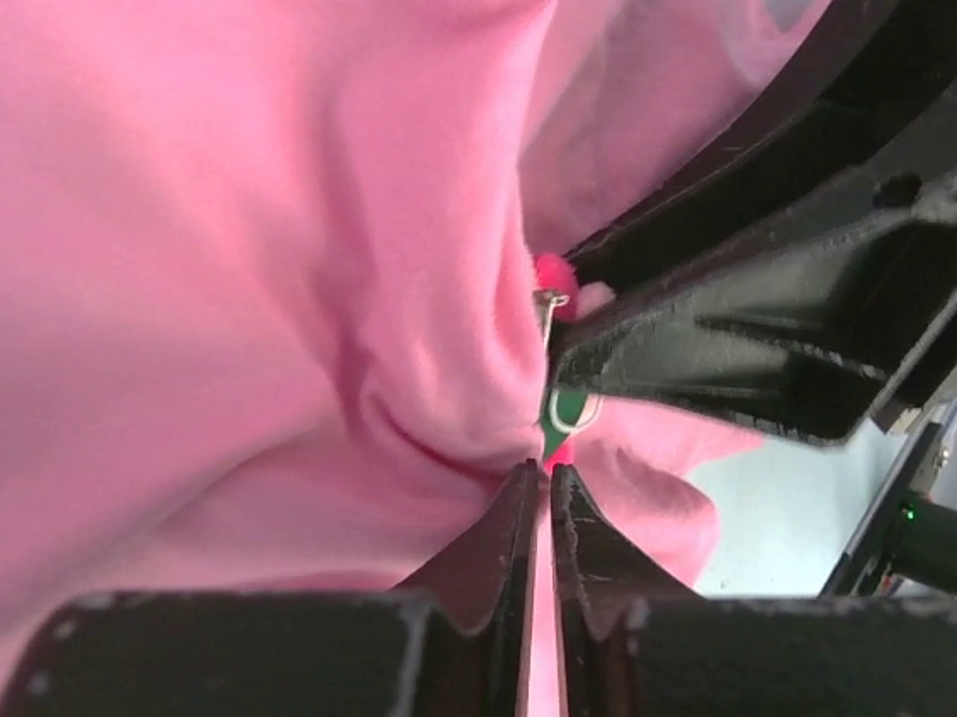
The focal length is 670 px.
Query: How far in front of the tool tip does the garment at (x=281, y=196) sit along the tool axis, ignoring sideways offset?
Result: 20 millimetres
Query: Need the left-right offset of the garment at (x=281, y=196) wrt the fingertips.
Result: 45 millimetres left
